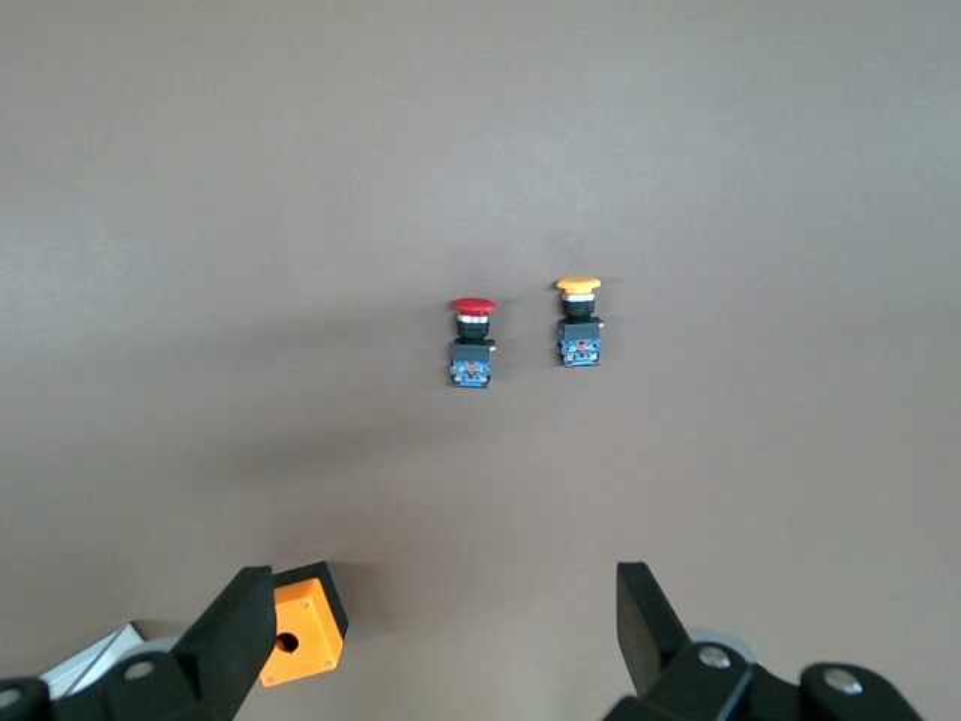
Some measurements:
How far would my fingertips travel in a straight line to get to the red-capped button seen at (469, 307), in cm? Roughly is fine. Digits only.
36
